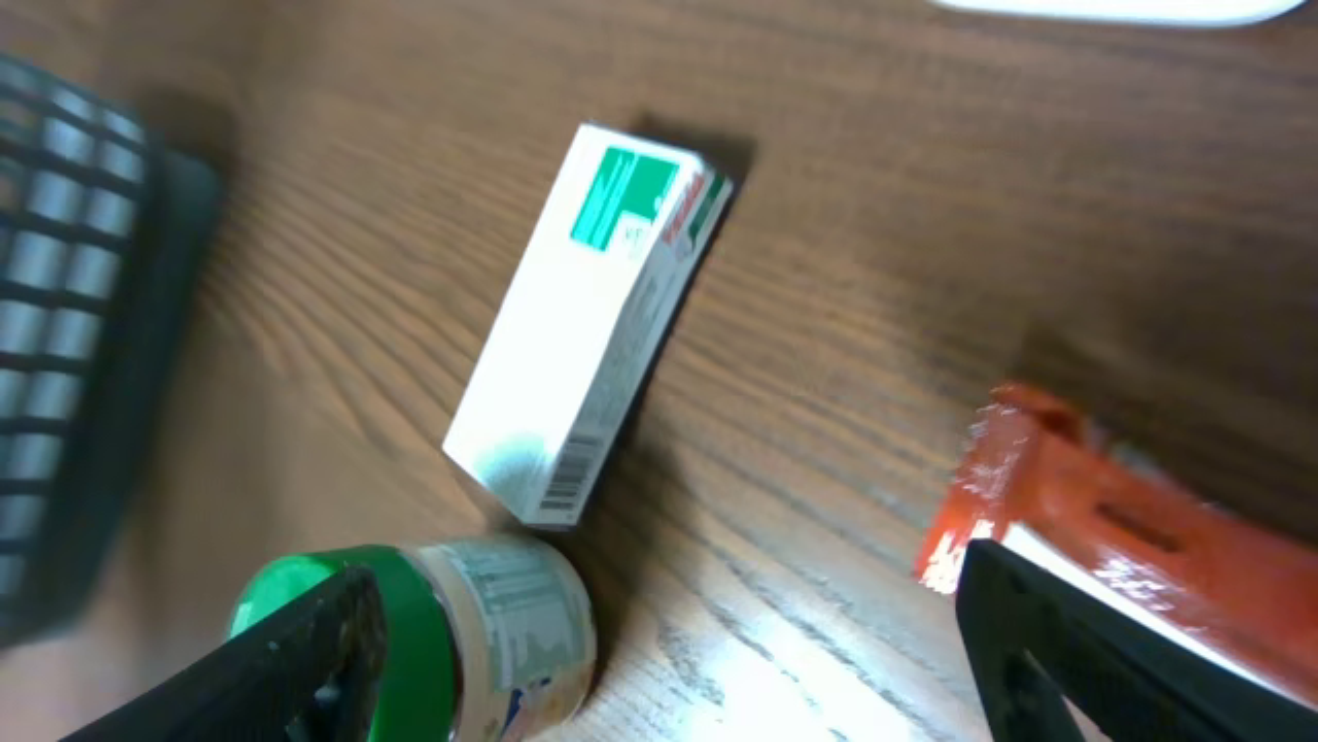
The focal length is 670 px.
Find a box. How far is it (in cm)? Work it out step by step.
Position in the image: (639, 196)
Edge pixels: (498, 496), (662, 145)
Span in pixels = sqrt((662 - 498)^2 + (496 - 145)^2) = 387 px
Actual span ≈ 11.8 cm
Distance = focal length * actual span / span in pixels = 670 * 11.8 / 387 = 20.4 cm
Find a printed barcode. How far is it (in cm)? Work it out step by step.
Position in the image: (583, 446)
Edge pixels: (555, 510), (585, 438)
Span in pixels = sqrt((585 - 555)^2 + (510 - 438)^2) = 78 px
Actual span ≈ 2.5 cm
Distance = focal length * actual span / span in pixels = 670 * 2.5 / 78 = 21.5 cm
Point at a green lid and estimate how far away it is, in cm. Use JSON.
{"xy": [414, 707], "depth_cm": 15.1}
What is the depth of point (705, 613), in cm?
19.4
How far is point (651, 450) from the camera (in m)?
0.211
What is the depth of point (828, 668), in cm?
17.3
